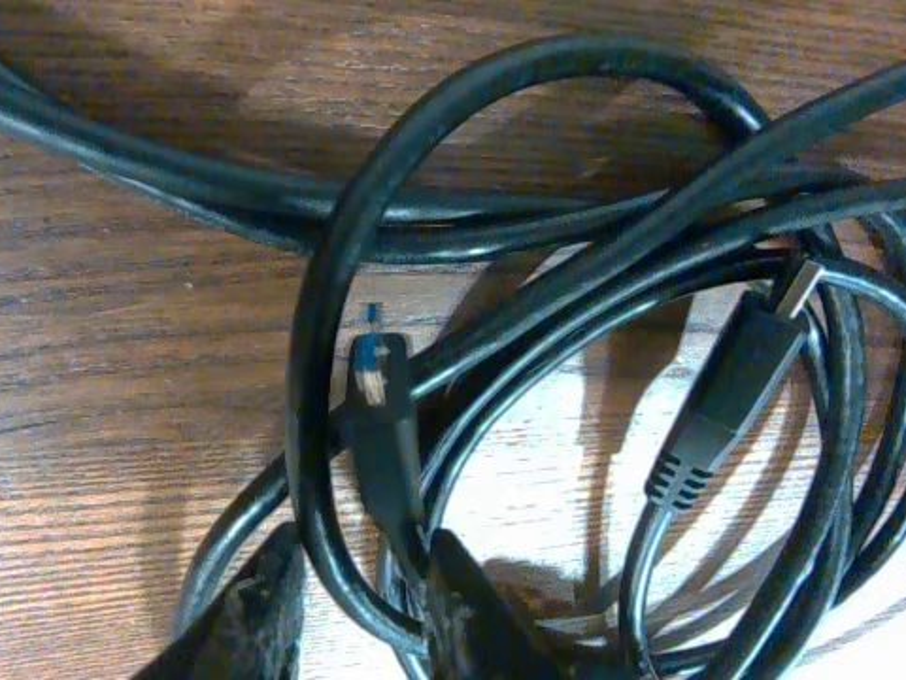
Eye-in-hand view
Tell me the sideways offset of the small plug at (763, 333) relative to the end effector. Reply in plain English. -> With respect to the gripper tips, the lateral displacement of the small plug at (763, 333) is 7.1 centimetres right.
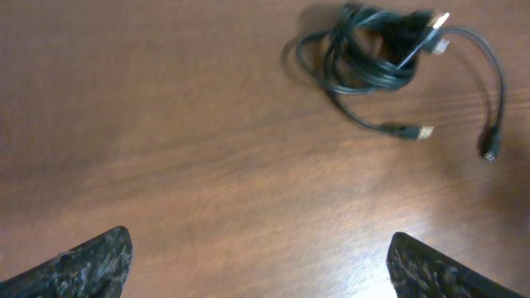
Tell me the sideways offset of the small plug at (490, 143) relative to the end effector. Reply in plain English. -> With respect to the gripper tips, the lateral displacement of the small plug at (490, 143) is 27.4 centimetres right.
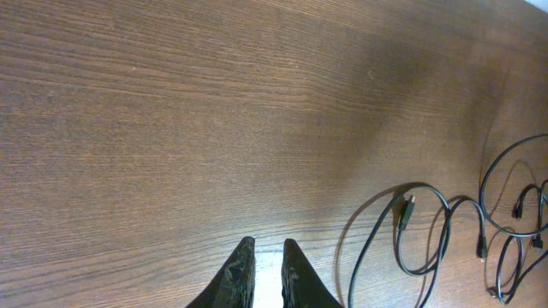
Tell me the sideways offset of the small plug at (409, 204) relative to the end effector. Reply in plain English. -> With respect to the gripper tips, the lateral displacement of the small plug at (409, 204) is 19.4 centimetres right.
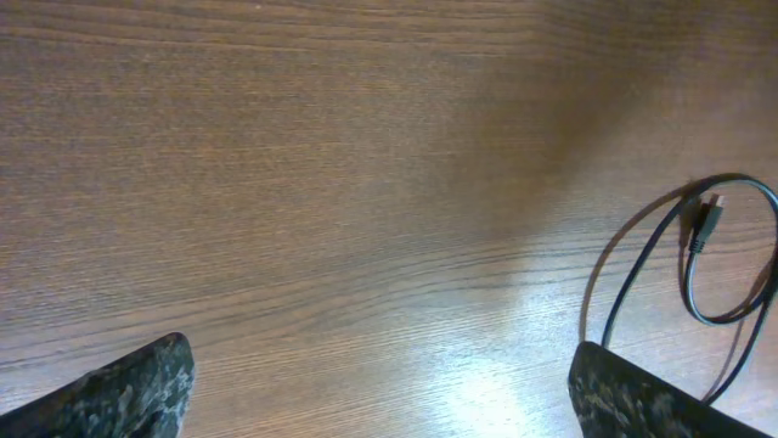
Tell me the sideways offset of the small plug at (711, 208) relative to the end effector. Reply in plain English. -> With respect to the gripper tips, the lateral displacement of the small plug at (711, 208) is 27.4 centimetres right.
